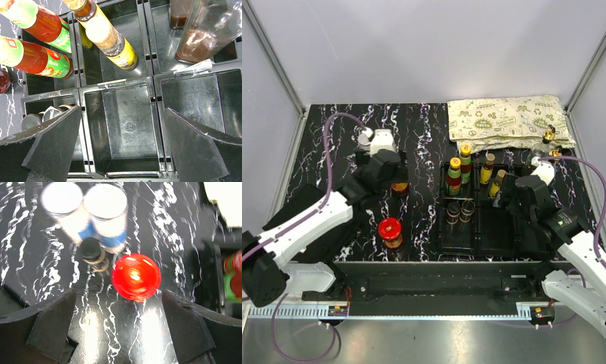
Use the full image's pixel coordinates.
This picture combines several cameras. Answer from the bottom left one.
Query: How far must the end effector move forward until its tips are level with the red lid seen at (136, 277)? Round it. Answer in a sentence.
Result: The approach-axis offset between the TCP and the red lid seen at (136, 277) is 5 cm.
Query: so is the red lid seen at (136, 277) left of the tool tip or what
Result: No.
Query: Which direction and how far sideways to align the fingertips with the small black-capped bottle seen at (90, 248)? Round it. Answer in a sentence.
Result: Lining my fingers up with the small black-capped bottle seen at (90, 248) takes a sideways move of 5 cm left.
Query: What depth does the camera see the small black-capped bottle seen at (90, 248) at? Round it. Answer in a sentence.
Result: The depth at the small black-capped bottle seen at (90, 248) is 25 cm.
